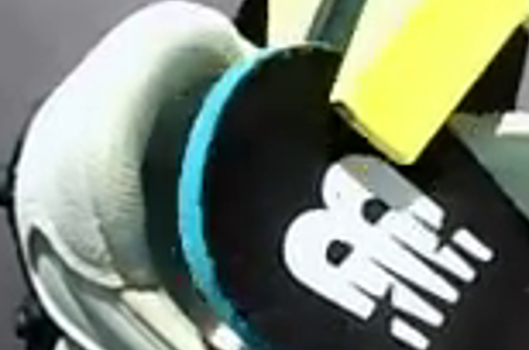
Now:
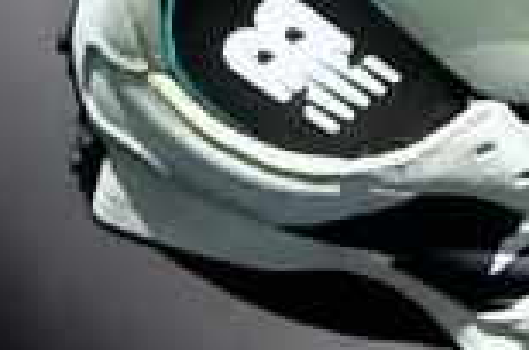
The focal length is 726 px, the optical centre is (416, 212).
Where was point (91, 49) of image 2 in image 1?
[38, 235]
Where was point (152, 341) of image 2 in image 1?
out of view
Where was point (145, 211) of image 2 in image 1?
out of view
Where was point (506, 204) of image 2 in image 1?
out of view
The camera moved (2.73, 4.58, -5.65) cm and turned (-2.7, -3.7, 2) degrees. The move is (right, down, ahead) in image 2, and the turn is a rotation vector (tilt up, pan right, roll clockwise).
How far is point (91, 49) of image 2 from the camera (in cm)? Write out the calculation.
Same point in image 1: (38, 235)
Lens distortion: too large to triangulate
Depth by eye ≈ 18.0 cm
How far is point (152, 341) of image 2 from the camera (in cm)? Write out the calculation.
Same point in image 1: out of view, so can't triangulate
Depth by eye ≈ 24.2 cm
